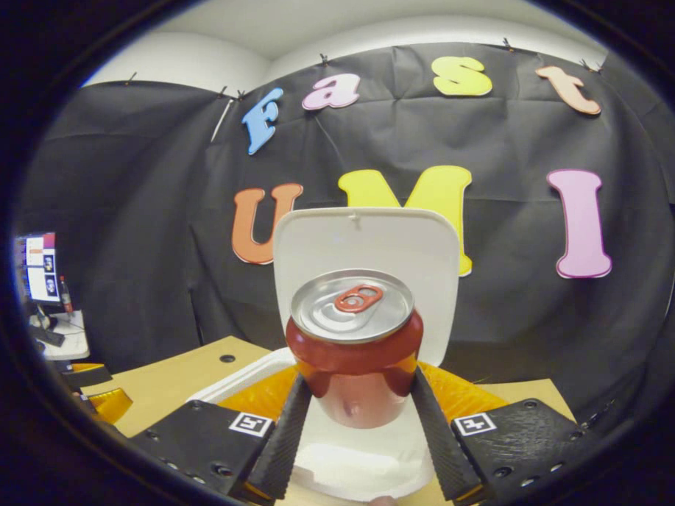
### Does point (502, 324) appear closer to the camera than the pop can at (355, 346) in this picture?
No.

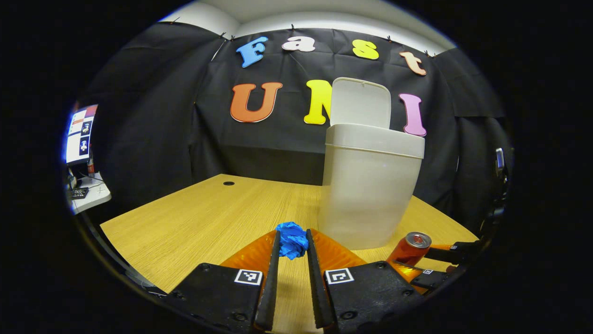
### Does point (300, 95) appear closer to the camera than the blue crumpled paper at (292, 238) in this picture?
No.

